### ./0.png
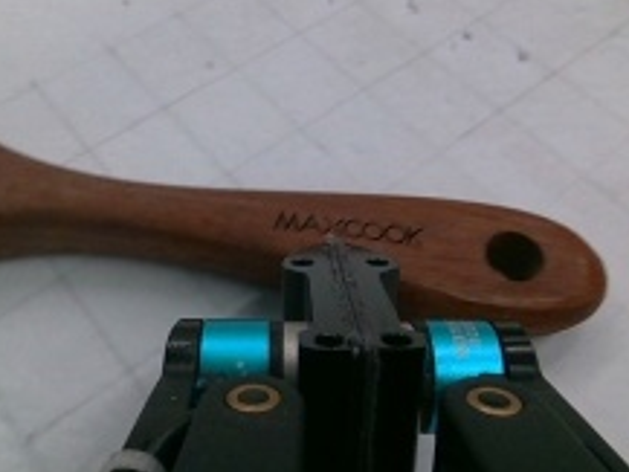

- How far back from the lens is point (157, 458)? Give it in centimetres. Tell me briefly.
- It's roughly 6.5 cm from the lens.
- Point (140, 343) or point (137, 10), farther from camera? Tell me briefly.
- Point (137, 10) sits farther back.
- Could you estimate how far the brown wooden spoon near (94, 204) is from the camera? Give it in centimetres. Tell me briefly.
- Close to 11.5 cm.
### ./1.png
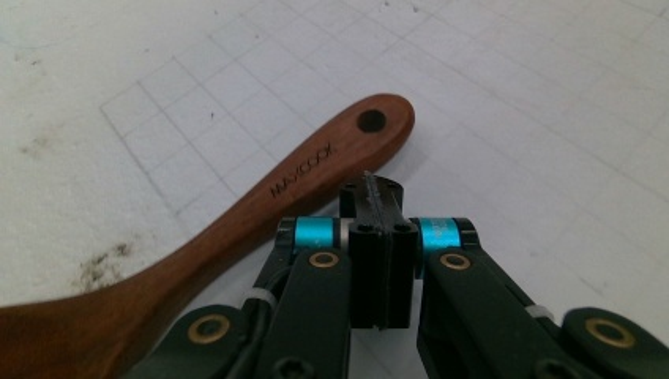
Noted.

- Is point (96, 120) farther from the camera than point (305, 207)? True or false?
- true
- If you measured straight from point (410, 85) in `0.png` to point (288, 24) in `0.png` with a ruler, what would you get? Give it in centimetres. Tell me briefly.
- approx 3.5 cm
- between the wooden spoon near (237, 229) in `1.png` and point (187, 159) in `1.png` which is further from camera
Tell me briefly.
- It would be point (187, 159) in `1.png`.
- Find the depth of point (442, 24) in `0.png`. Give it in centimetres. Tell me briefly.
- It's 16.4 cm away.
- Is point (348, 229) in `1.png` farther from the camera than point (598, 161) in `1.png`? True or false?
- false
